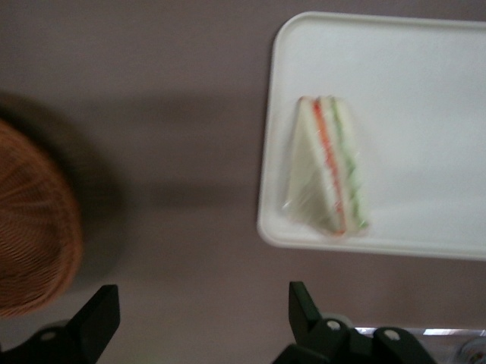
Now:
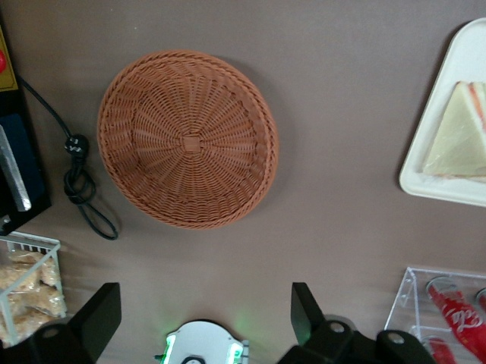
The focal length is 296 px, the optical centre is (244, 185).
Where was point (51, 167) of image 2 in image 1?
out of view
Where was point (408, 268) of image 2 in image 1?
hidden
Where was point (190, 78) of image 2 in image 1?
out of view
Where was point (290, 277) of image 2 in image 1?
[166, 352]
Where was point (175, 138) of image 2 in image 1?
out of view
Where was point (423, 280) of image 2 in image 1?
hidden
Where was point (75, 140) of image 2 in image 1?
out of view
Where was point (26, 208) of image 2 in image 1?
out of view
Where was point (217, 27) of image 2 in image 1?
out of view
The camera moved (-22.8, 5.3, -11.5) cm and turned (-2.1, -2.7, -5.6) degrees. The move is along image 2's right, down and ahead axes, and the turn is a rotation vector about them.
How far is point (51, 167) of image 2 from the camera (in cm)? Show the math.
Same point in image 1: out of view, so can't triangulate
Depth by eye ≈ 57.4 cm
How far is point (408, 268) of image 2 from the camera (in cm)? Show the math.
Same point in image 1: hidden, so can't triangulate
Depth by eye ≈ 57.3 cm
